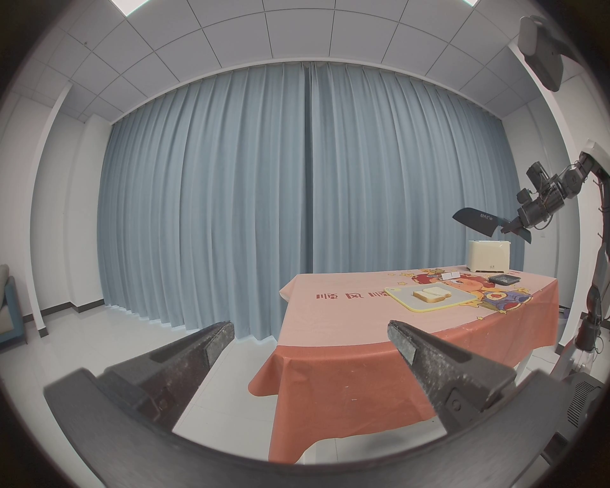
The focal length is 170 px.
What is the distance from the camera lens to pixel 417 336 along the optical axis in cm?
6.2

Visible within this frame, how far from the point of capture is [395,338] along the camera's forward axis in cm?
7.8

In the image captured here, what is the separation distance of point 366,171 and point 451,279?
1.054 m

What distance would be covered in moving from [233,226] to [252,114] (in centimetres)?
101.2

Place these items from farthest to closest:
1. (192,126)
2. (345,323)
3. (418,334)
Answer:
1. (192,126)
2. (345,323)
3. (418,334)

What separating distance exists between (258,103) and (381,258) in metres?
1.759

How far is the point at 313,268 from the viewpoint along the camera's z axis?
1242 mm

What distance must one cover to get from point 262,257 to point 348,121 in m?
1.403

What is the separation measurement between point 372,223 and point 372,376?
4.021 feet

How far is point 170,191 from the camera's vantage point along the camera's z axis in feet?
3.992

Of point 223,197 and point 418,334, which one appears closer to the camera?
point 418,334

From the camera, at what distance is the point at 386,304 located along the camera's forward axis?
0.398 metres

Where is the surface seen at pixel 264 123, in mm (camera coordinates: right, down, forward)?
(-349, -1028, 1212)

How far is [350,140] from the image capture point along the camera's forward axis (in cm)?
125.2

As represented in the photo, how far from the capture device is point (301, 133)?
1.196 meters

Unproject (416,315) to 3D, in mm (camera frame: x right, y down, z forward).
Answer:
(259, 168, 319)

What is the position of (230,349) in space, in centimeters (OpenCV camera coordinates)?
(-62.0, 89.2, 117.0)

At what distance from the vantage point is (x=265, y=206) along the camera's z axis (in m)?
1.268

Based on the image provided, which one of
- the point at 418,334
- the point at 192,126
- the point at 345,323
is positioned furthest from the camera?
the point at 192,126

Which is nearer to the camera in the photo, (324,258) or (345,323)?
(345,323)

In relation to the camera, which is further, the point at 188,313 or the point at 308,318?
the point at 188,313

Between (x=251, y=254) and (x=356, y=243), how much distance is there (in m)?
0.851

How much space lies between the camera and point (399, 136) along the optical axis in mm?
1237
